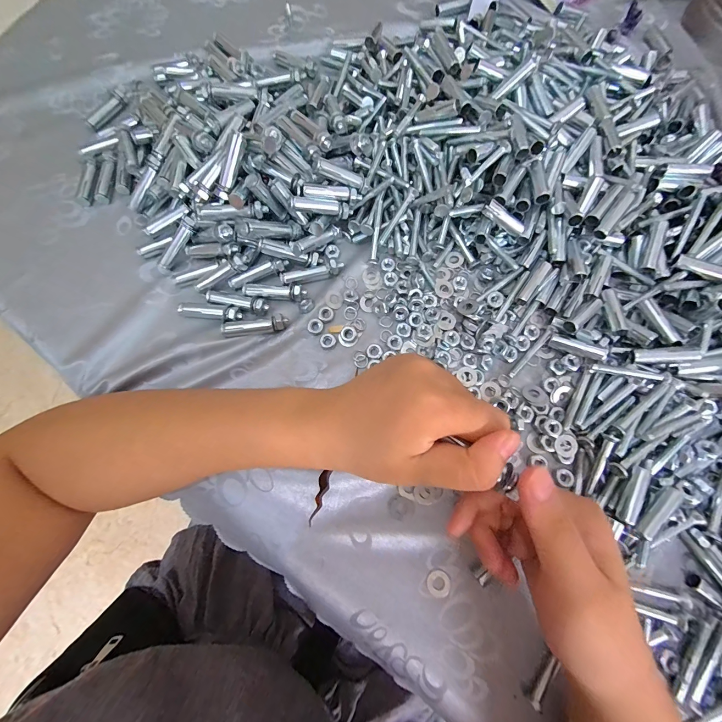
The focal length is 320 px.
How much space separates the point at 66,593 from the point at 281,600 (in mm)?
937

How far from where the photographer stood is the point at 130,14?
0.386m

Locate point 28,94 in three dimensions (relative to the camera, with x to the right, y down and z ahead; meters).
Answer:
(-0.357, -0.287, 0.349)

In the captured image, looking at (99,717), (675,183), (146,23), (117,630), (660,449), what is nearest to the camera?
(99,717)

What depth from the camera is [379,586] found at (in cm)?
22.8

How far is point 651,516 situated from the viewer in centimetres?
21.8

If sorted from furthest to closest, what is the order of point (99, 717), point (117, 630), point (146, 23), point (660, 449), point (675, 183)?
point (146, 23) > point (117, 630) > point (675, 183) > point (660, 449) > point (99, 717)

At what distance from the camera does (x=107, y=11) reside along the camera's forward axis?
1.262ft

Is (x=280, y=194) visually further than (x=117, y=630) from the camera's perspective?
No

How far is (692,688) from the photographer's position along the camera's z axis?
0.671 ft

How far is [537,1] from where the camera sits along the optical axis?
0.376 m

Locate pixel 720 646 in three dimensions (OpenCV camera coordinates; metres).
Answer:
(0.232, 0.184, 0.209)

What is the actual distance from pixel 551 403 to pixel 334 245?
8.96 inches

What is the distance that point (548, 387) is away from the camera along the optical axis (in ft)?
0.856

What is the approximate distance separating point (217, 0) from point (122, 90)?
17.6cm

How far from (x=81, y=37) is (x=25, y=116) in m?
0.118

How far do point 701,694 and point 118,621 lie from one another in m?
0.495

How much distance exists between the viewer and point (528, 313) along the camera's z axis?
274mm

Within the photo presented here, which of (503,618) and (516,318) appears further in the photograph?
(516,318)

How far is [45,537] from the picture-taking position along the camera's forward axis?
0.203 m

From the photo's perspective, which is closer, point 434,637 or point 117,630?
point 434,637

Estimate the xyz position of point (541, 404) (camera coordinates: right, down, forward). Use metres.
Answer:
(0.142, 0.034, 0.256)

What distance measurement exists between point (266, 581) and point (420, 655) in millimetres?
200
